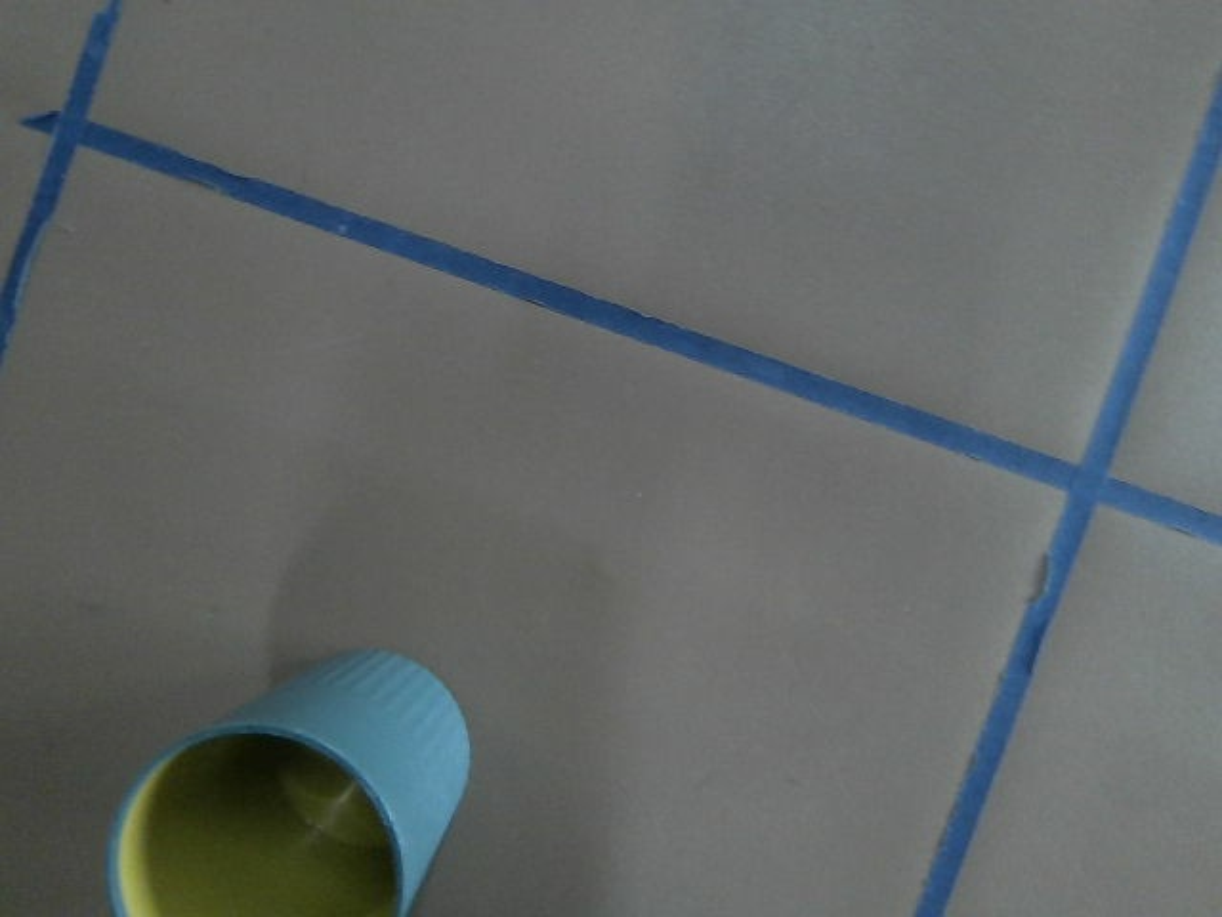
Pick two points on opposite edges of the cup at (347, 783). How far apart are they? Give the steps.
True span ≈ 10.1 cm
Edges: (136, 783), (464, 783)
Apparent span = 464 − 136 = 328 px
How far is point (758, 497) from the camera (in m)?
0.320
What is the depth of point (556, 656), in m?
0.325
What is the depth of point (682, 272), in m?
0.320
